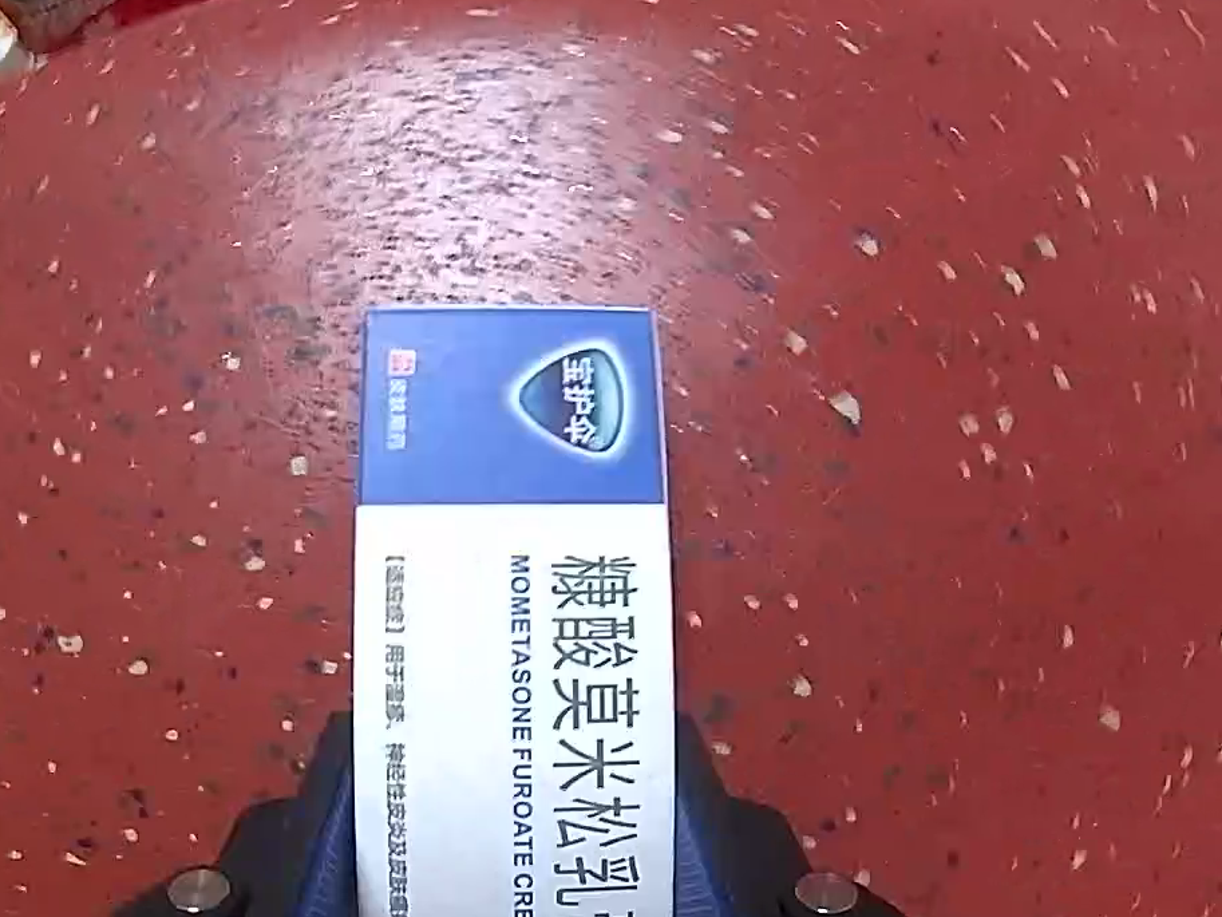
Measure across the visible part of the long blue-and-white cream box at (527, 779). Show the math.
Physical size ≈ 4.1 cm
Edge pixels: (351, 782), (675, 778)
Size in pixels = √((675 - 351)² + (782 - 778)²) = 324 px
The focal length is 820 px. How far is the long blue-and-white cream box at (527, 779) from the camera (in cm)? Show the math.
Depth = focal length · physical size / size in pixels = 820 · 4.1 / 324 = 10.4 cm
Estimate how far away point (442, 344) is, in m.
0.112
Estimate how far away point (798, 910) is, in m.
0.073
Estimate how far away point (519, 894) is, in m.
0.095
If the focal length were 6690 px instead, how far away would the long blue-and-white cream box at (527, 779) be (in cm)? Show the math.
Depth = focal length · physical size / size in pixels = 6690 · 4.1 / 324 = 84.7 cm
